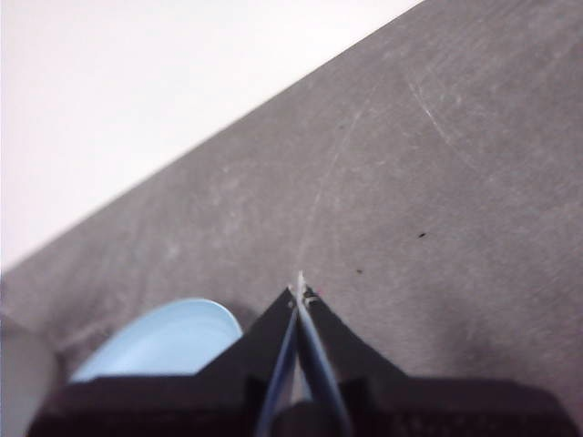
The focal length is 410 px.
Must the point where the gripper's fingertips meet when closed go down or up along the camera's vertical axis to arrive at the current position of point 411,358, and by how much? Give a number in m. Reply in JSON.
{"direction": "down", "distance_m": 0.053}

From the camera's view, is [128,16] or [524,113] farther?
[128,16]

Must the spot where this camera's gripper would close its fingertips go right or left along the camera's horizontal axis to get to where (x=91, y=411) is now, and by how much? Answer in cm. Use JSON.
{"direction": "left", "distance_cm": 2.6}

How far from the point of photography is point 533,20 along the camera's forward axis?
449 mm

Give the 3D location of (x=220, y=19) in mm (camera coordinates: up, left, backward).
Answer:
(328, 129, -685)

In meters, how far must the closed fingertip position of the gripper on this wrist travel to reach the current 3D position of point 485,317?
0.14

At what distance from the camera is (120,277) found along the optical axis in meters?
0.51

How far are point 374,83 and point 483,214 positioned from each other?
0.32 m

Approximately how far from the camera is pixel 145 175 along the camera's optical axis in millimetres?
792

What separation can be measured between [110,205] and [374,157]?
0.56m

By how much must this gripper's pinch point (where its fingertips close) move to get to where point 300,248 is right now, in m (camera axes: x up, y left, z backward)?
(-0.002, -0.001, -0.227)

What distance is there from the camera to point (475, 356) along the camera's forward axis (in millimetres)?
213

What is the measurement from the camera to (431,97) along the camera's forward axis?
1.438 feet

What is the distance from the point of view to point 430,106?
42.5 centimetres

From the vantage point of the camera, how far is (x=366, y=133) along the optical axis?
1.499 feet

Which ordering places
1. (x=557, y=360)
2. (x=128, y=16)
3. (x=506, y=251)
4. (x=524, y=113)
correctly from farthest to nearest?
(x=128, y=16) > (x=524, y=113) > (x=506, y=251) > (x=557, y=360)

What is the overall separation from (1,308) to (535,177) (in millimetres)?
764

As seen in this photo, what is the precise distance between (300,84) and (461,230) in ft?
1.69

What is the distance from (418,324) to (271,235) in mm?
191

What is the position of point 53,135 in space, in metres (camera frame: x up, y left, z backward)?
(0.146, 0.435, -0.731)

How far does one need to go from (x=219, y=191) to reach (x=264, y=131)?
138 mm

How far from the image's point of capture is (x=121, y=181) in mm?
790

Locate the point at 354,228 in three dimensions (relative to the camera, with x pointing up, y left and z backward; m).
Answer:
(-0.009, -0.047, -0.343)

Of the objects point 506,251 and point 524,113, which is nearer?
point 506,251

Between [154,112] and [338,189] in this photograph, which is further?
[154,112]

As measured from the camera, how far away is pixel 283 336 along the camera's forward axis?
9.5cm

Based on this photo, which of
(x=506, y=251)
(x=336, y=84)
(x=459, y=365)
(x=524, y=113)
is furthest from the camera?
(x=336, y=84)
